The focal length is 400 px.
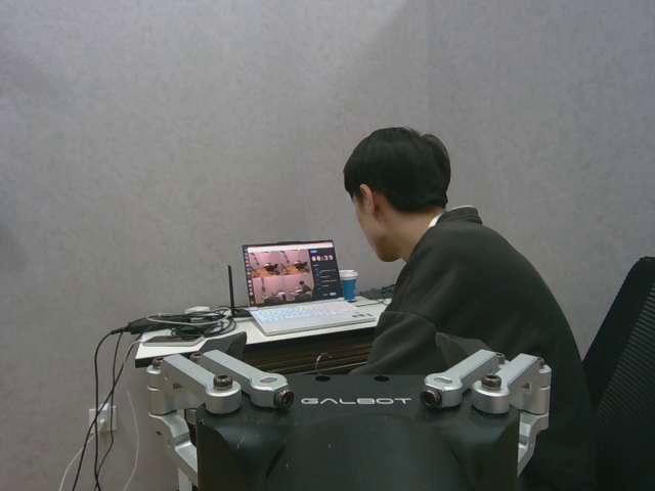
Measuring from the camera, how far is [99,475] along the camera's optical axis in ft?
4.560

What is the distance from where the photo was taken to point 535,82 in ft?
4.212

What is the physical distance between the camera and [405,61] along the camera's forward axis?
5.781 ft

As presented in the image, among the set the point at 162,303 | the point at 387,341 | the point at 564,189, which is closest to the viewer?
the point at 387,341

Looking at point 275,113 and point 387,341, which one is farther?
point 275,113

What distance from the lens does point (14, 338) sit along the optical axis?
4.278ft

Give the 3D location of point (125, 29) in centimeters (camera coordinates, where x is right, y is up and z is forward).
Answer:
(-69.3, 76.6, 138.5)

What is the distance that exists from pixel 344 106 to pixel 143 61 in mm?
775

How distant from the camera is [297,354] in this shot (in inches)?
43.71

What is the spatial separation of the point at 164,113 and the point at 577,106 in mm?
1348

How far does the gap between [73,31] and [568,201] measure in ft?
5.553

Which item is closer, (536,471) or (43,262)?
(536,471)

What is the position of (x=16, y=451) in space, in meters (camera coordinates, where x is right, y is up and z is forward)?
(-1.017, -0.677, 1.315)

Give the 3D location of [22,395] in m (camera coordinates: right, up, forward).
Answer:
(-1.002, -0.491, 1.315)

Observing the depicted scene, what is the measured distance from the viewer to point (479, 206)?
1537mm

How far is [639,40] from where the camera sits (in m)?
1.002

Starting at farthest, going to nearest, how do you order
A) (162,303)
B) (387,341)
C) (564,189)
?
(162,303) → (564,189) → (387,341)

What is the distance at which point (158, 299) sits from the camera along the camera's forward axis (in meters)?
1.451

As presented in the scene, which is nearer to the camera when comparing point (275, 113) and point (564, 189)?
point (564, 189)

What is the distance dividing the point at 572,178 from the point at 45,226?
168.3 cm

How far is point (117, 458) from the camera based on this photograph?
55.25 inches

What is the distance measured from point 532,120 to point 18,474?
2063 millimetres

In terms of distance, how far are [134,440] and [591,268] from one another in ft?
5.268
